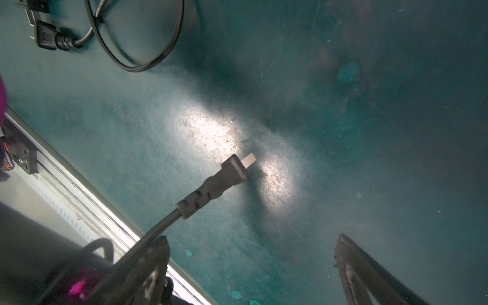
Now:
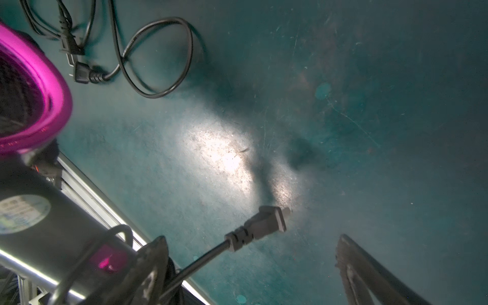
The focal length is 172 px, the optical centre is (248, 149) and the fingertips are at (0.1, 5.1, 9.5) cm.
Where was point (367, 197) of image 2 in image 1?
[386, 201]
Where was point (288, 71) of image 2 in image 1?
[306, 44]
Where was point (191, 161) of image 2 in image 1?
[182, 150]
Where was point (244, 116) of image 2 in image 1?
[247, 99]
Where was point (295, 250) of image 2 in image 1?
[297, 251]
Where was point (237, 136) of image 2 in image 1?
[238, 123]
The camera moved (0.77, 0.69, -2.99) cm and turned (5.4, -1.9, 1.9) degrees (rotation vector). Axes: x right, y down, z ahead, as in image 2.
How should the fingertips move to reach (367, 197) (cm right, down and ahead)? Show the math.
In image 1: (386, 201)
Lens distortion: small
Corrected for the turn = (386, 201) rotated by (-5.4, 1.9, -1.9) degrees = (403, 216)
Parallax in x = 403 - 367 = 36 px
Pixels from centre = 403 - 248 = 155 px
Depth = (focal length * move right - pixels from centre * move ahead) / parallax = (172 * 0.77 - 155 * (-2.99)) / 36 = (132.44 - (-463.45)) / 36 = 595.89 / 36 = 16.6 cm
Right of the camera ≈ 11.5 cm
Down from the camera ≈ 4.4 cm
Offset = (right, down, depth) - fingertips = (11.5, 4.4, 16.6) - (0.1, 5.1, 9.5) = (11.4, -0.7, 7.1) cm
If I closed now, would that point be between the fingertips? no
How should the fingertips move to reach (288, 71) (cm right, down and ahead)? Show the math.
In image 1: (306, 44)
Lens distortion: small
Corrected for the turn = (306, 44) rotated by (-5.4, 1.9, -1.9) degrees = (306, 62)
Parallax in x = 306 - 288 = 18 px
Pixels from centre = 306 - 248 = 58 px
Depth = (focal length * move right - pixels from centre * move ahead) / parallax = (172 * 0.77 - 58 * (-2.99)) / 18 = (132.44 - (-173.42)) / 18 = 305.86 / 18 = 17.0 cm
Right of the camera ≈ 3.9 cm
Down from the camera ≈ -7.1 cm
Offset = (right, down, depth) - fingertips = (3.9, -7.1, 17.0) - (0.1, 5.1, 9.5) = (3.8, -12.2, 7.5) cm
If I closed now, would that point be between the fingertips? no
